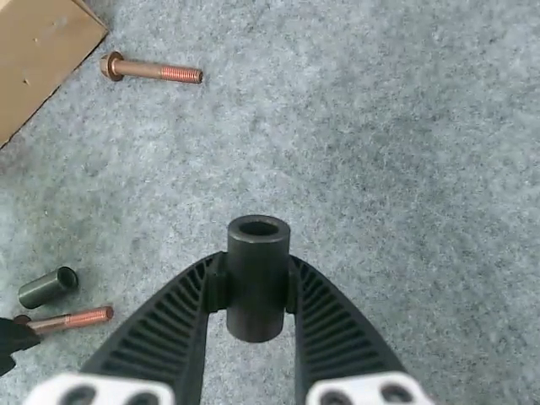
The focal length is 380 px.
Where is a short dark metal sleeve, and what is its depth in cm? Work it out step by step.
Position in the image: (257, 255)
Endpoints: (254, 342), (259, 215)
Span in the image = sqrt((259 - 254)^2 + (342 - 215)^2) = 127 px
Real span ≈ 4.2 cm
Depth = focal length * real span / span in the image = 380 * 4.2 / 127 = 12.6 cm
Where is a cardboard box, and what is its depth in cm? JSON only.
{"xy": [47, 35], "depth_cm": 26.0}
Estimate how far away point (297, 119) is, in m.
0.24
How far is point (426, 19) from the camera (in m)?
0.23
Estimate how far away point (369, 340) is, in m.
0.09
